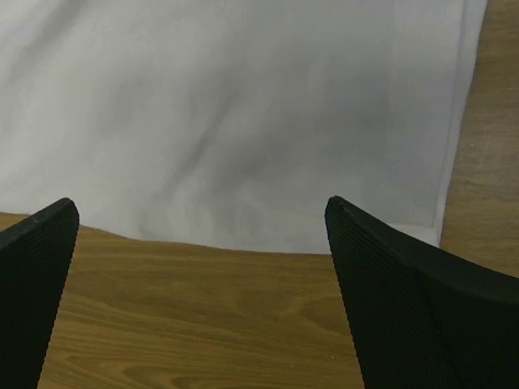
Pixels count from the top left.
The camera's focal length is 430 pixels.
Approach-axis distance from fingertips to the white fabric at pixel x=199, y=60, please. about 67 millimetres
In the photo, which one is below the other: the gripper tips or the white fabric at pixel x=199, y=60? the gripper tips
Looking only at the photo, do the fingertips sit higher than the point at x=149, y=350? yes
